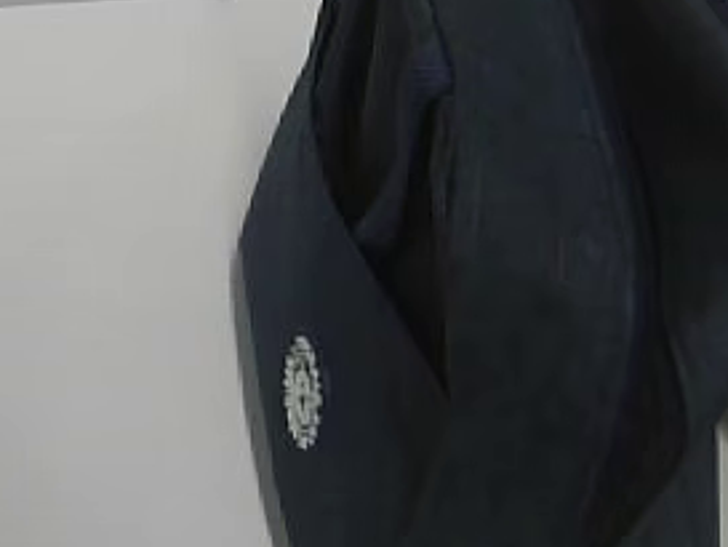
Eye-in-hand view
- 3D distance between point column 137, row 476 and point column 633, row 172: 20.4 cm.
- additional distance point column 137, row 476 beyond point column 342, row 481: 6.0 cm.
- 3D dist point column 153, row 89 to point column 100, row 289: 11.6 cm.
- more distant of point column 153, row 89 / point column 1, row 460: Point column 153, row 89.
